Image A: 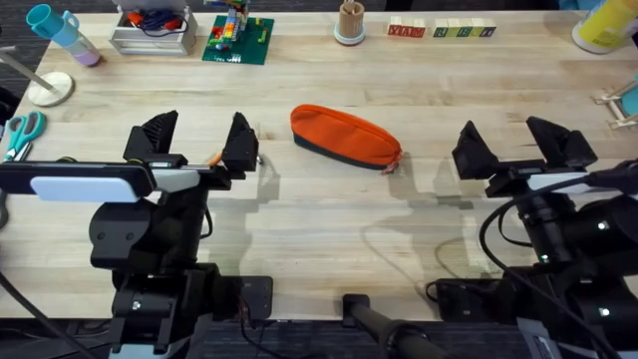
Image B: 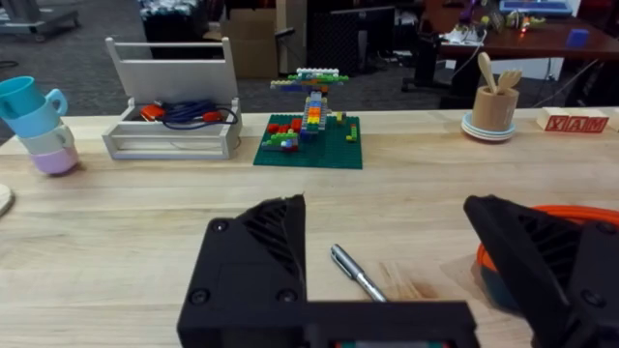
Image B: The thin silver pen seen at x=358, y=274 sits 0.349 metres from the camera.
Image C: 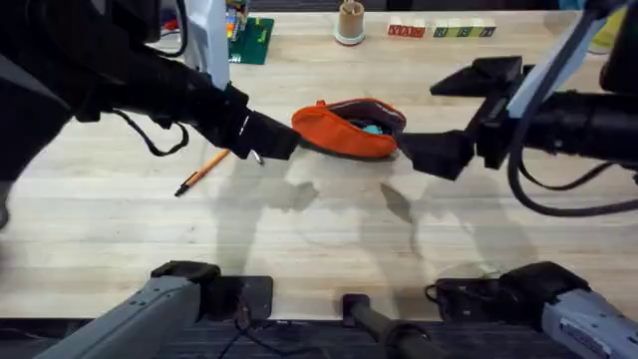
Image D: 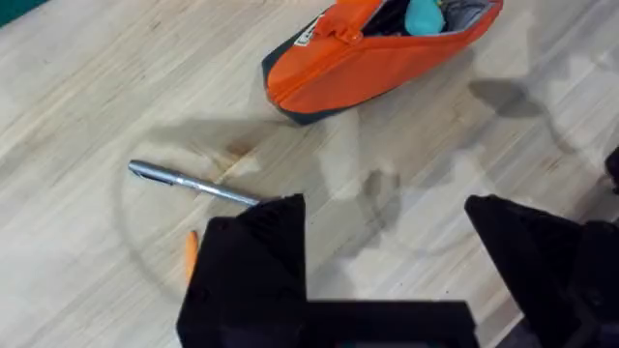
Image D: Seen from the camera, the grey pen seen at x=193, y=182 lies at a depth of 0.335 metres.
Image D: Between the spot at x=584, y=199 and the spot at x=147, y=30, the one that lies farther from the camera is the spot at x=584, y=199.
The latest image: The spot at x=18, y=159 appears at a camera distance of 0.314 metres.
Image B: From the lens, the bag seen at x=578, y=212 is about 0.294 metres away.
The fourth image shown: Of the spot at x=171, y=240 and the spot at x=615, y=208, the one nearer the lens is the spot at x=171, y=240.
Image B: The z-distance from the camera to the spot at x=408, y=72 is 3.237 metres.
